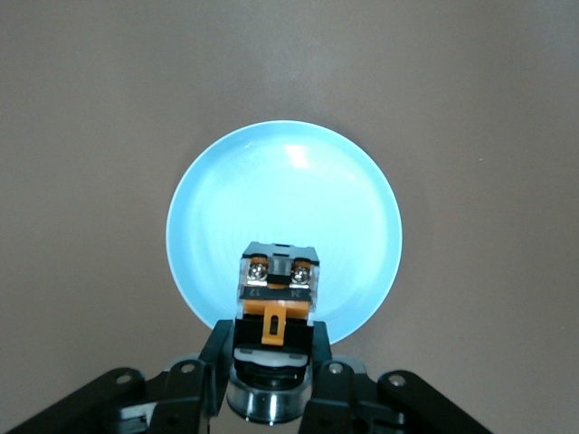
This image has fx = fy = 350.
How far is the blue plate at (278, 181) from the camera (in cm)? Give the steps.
Real span ≈ 18.4 cm
Edges: (168, 213), (400, 242)
Apparent span = √((400 − 168)² + (242 − 213)²) = 234 px
Distance = focal length × real span / apparent span = 350 × 18.4 / 234 = 27.5 cm
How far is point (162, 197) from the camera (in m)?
0.29
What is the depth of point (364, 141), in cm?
28.7
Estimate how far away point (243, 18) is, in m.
0.28
